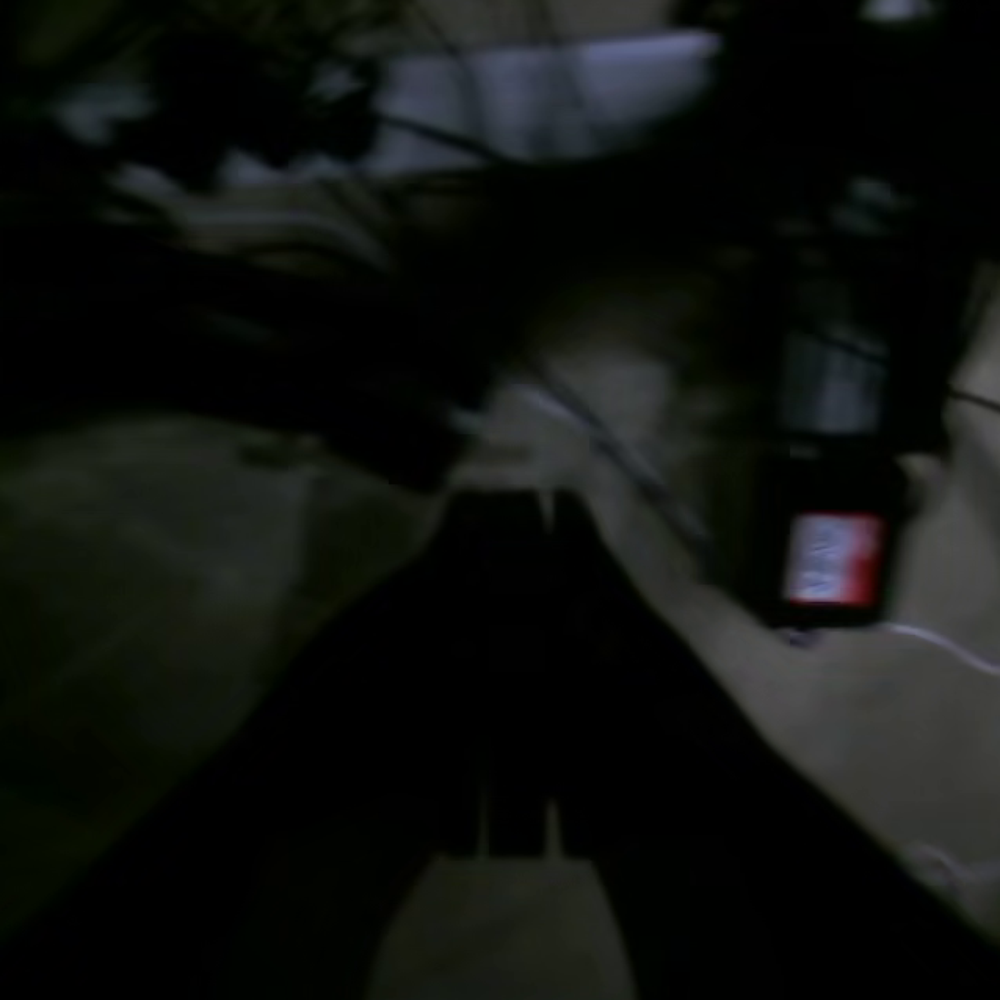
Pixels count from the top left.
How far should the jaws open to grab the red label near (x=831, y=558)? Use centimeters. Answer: 6.4 cm.
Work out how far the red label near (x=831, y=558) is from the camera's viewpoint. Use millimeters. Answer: 605 mm.
